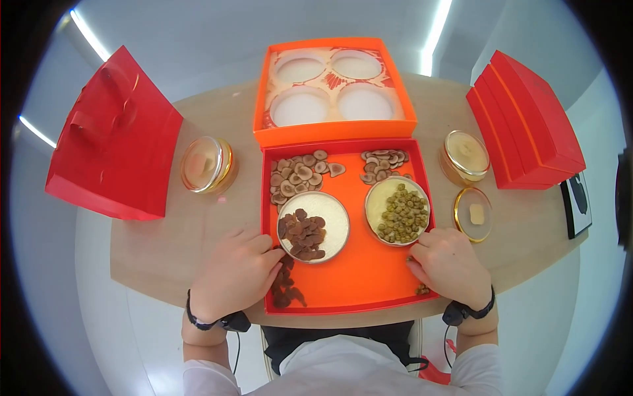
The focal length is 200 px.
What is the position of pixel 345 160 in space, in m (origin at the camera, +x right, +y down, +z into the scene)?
(0.047, -0.074, 0.388)

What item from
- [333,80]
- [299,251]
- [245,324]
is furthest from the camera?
[333,80]

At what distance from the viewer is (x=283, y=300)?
12.66 inches

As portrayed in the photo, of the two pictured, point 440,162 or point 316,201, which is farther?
point 440,162

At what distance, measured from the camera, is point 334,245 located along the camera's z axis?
0.31 meters

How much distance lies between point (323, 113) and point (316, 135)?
0.05 metres

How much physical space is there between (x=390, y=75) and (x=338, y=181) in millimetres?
276

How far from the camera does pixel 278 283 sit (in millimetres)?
328

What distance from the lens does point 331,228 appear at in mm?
320

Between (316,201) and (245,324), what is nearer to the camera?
(245,324)

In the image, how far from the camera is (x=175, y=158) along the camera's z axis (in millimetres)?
423

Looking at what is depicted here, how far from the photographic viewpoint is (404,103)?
34.6 cm

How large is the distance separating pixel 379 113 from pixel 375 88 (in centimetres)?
6.6

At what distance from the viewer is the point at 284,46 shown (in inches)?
14.87

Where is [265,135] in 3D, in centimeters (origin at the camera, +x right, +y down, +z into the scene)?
(-10.3, -11.6, 35.2)

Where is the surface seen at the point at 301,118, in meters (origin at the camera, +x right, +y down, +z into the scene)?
(-0.037, -0.149, 0.360)

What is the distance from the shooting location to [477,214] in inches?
12.93

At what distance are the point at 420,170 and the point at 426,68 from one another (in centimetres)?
98.4

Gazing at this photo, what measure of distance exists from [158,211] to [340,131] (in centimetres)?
45.6

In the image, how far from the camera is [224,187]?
38.7 cm

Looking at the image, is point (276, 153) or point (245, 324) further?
point (276, 153)

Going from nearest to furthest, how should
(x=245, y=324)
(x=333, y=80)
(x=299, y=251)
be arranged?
(x=245, y=324)
(x=299, y=251)
(x=333, y=80)

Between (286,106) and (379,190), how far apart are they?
23.8 cm
